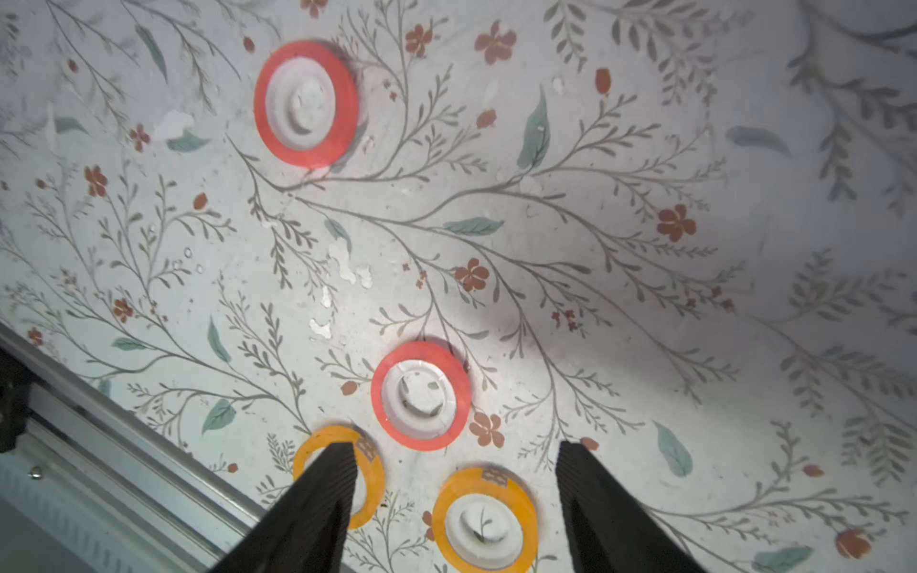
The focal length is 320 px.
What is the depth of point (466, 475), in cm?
16.8
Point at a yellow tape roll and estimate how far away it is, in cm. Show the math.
Location: (475, 482)
Opposite edges: (432, 520), (536, 520)
Apparent size = 536 - 432 = 104 px
True size ~ 5.5 cm
Depth = focal length * true size / apparent size = 320 * 5.5 / 104 = 16.9 cm
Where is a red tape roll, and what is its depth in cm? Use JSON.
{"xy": [316, 158], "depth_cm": 16.0}
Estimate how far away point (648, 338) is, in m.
0.144
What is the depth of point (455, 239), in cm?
15.8
